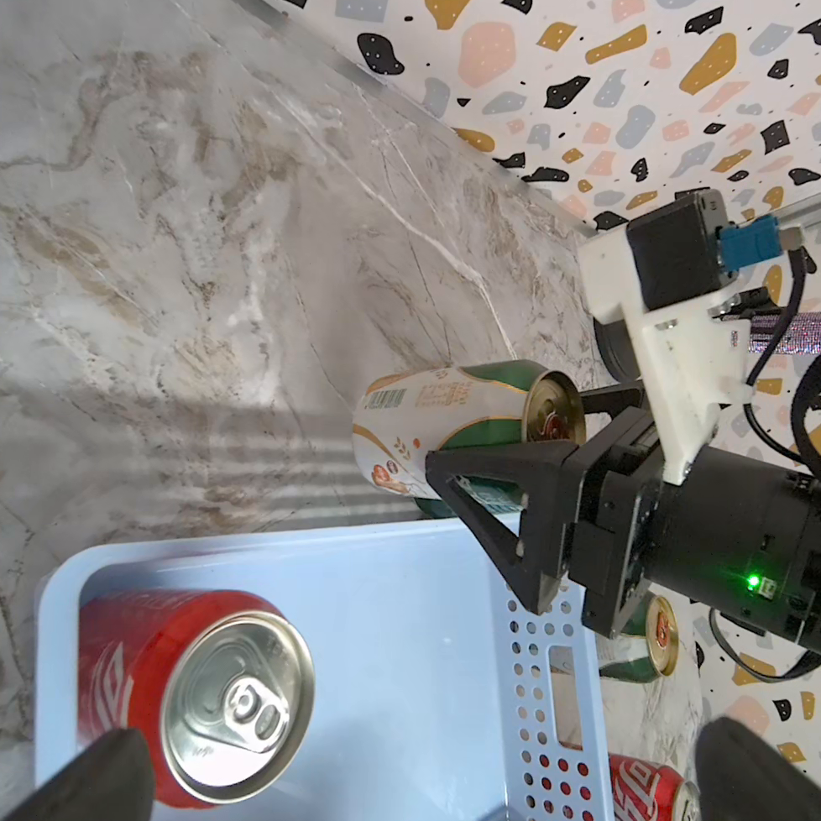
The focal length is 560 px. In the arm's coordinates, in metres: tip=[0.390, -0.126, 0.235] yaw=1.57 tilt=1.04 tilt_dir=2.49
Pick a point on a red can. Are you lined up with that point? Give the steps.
Red can: at (193, 664)
Spot straight below the gripper: (161, 691)
Gap right in the picture ≈ 0.009 m
Gap up in the picture ≈ 0.006 m
Picture right, in the arm's axes = (cos(yaw), sin(yaw)) = (cos(1.57), sin(1.57)) = (0.001, 1.000)
Picture up, in the arm's axes = (-sin(yaw), cos(yaw)) = (-1.000, 0.001)
Move = gap right * picture right + gap up * picture up = 0.009 * (0.001, 1.000) + 0.006 * (-1.000, 0.001) = (-0.006, 0.009) m
Target = tip + move = (0.390, -0.126) + (-0.006, 0.009) = (0.384, -0.117) m
Distance to move = sqrt((-0.006)^2 + 0.009^2) = 0.011 m
Lined up (within 0.02 m)? 0.011 < 0.02, so yes
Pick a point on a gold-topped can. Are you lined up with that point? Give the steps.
Gold-topped can: at (507, 401)
Spot straight below the gripper: (161, 691)
Gap right in the picture ≈ 0.114 m
Gap up in the picture ≈ 0.101 m
Picture right, in the arm's axes = (cos(yaw), sin(yaw)) = (cos(1.57), sin(1.57)) = (0.001, 1.000)
Picture up, in the arm's axes = (-sin(yaw), cos(yaw)) = (-1.000, 0.001)
Move = gap right * picture right + gap up * picture up = 0.114 * (0.001, 1.000) + 0.101 * (-1.000, 0.001) = (-0.101, 0.114) m
Target = tip + move = (0.390, -0.126) + (-0.101, 0.114) = (0.289, -0.012) m
Distance to move = sqrt((-0.101)^2 + 0.114^2) = 0.152 m
Lined up (within 0.02 m)? 0.152 >= 0.02, so no
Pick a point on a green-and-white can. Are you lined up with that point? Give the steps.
Green-and-white can: at (641, 653)
Spot straight below the gripper: (161, 691)
Gap right in the picture ≈ 0.332 m
Gap up in the picture ≈ -0.007 m, ignoring height (the point only appears above the landing spot because of the viewpoint)
Picture right, in the arm's axes = (cos(yaw), sin(yaw)) = (cos(1.57), sin(1.57)) = (0.001, 1.000)
Picture up, in the arm's axes = (-sin(yaw), cos(yaw)) = (-1.000, 0.001)
Move = gap right * picture right + gap up * picture up = 0.332 * (0.001, 1.000) + (-0.007) * (-1.000, 0.001) = (0.007, 0.332) m
Target = tip + move = (0.390, -0.126) + (0.007, 0.332) = (0.397, 0.206) m
Distance to move = sqrt(0.007^2 + 0.332^2) = 0.332 m
Lined up (within 0.02 m)? 0.332 >= 0.02, so no
